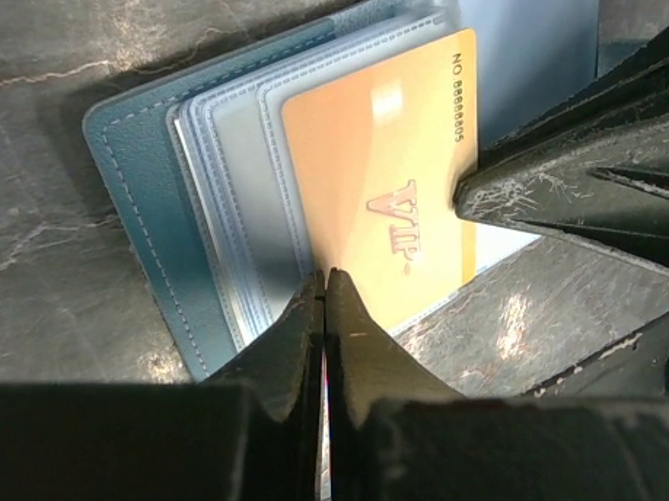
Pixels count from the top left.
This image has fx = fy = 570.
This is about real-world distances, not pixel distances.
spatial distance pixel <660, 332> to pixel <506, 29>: 0.270 m
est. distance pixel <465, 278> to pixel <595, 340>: 0.151 m
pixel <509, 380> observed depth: 0.261 m
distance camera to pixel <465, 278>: 0.187 m
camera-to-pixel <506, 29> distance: 0.157 m
